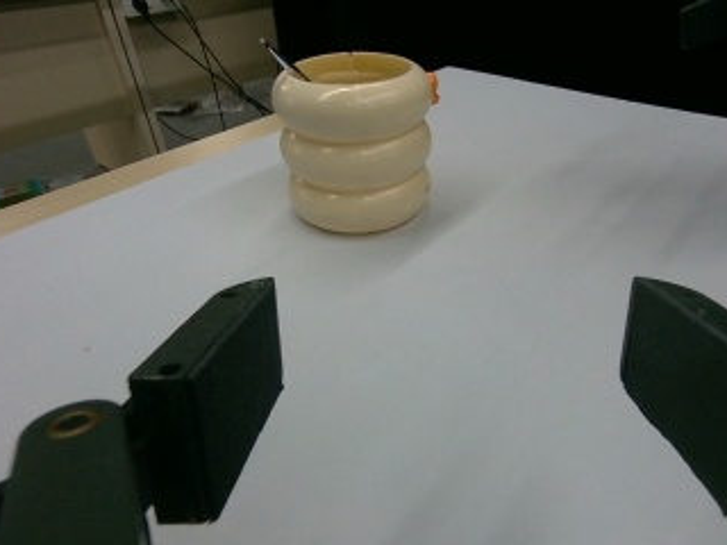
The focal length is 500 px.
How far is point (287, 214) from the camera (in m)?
0.366
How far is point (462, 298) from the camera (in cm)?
28.9
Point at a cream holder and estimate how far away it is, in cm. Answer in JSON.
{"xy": [355, 139], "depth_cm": 29.4}
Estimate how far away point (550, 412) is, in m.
0.224
